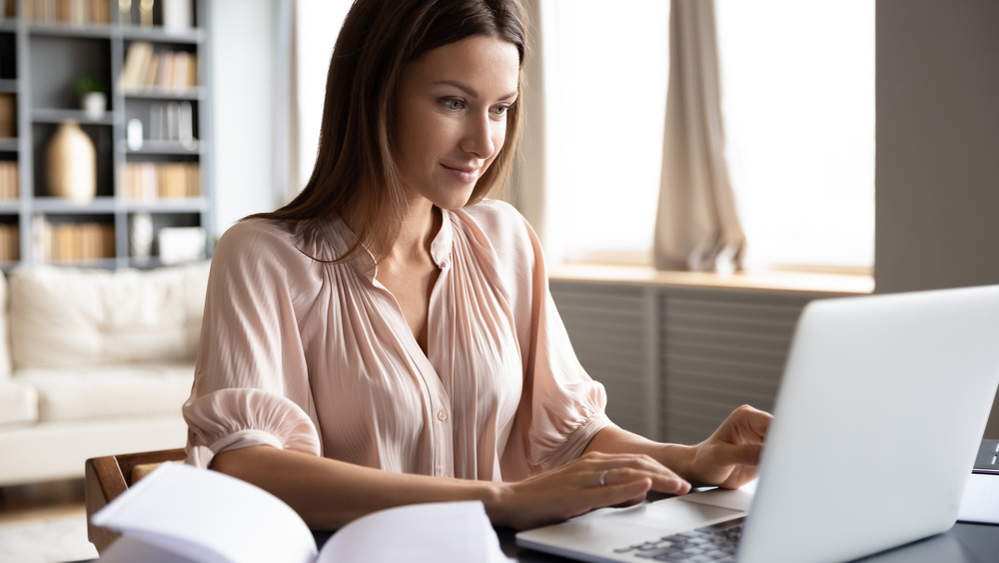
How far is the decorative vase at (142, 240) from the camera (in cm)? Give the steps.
Edges: (141, 212), (141, 262)
True size: about 31.7 cm
Size in the image = 262 - 212 = 50 px
Focal length: about 980 px
Depth = focal length * true size / size in the image = 980 * 31.7 / 50 = 621.3 cm
